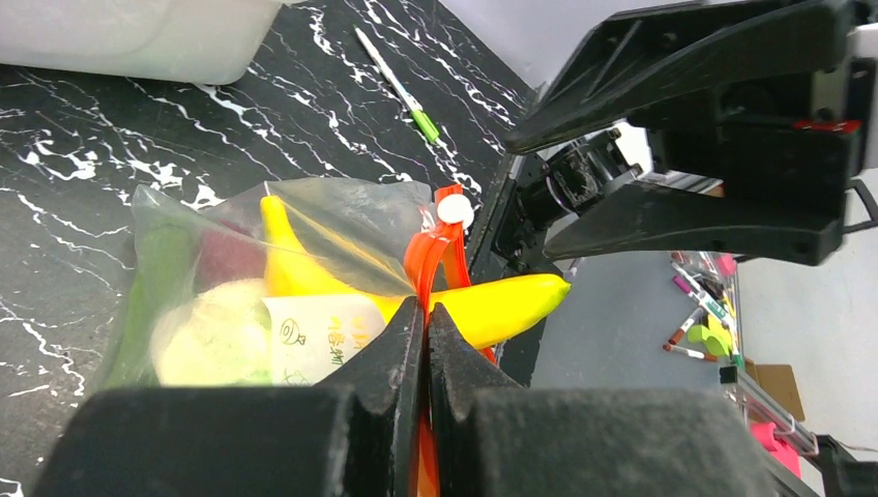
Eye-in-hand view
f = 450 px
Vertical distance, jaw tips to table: 247 millimetres.
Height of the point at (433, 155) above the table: 0 millimetres.
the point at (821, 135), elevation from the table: 337 millimetres.
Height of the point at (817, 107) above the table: 339 millimetres.
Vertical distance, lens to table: 367 millimetres.
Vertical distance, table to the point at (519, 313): 226 millimetres.
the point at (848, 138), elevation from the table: 343 millimetres.
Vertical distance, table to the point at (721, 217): 290 millimetres.
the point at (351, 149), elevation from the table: 0 millimetres.
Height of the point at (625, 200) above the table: 250 millimetres.
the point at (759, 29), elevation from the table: 342 millimetres.
